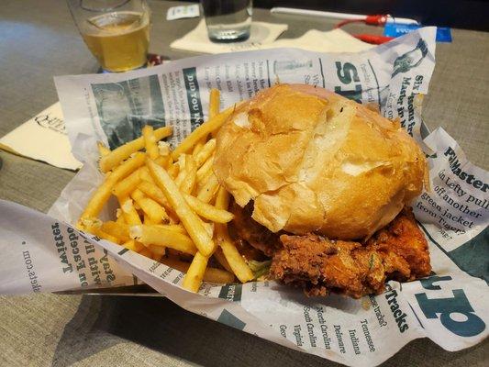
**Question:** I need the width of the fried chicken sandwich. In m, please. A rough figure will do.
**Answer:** 0.13

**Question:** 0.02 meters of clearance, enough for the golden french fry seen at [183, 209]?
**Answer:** yes

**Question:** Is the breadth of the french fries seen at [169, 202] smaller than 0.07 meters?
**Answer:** no

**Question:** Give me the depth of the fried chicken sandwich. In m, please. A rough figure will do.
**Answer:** 0.34

